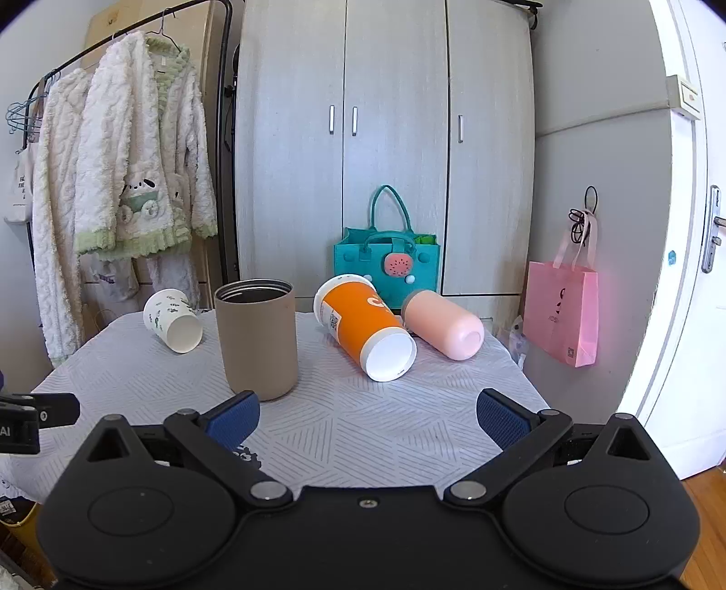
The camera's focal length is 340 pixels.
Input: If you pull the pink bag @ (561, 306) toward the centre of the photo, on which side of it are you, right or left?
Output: left
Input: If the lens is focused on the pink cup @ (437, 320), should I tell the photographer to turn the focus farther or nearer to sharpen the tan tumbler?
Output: nearer
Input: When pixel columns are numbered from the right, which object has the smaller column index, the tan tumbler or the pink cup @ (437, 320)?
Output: the pink cup
